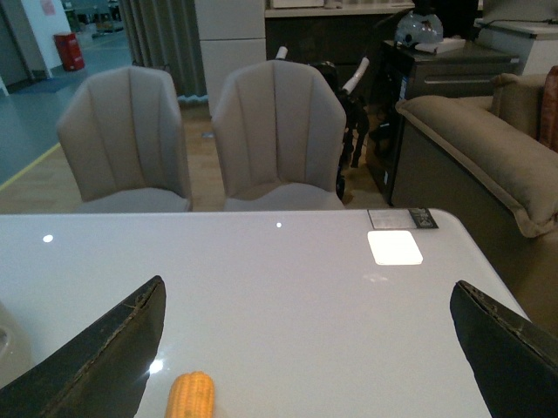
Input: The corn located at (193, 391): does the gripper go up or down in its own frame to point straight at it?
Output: Down.
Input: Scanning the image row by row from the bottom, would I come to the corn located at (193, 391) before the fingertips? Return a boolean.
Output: True.
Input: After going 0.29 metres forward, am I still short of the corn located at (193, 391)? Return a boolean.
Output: False
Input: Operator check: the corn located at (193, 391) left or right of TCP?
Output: Left.
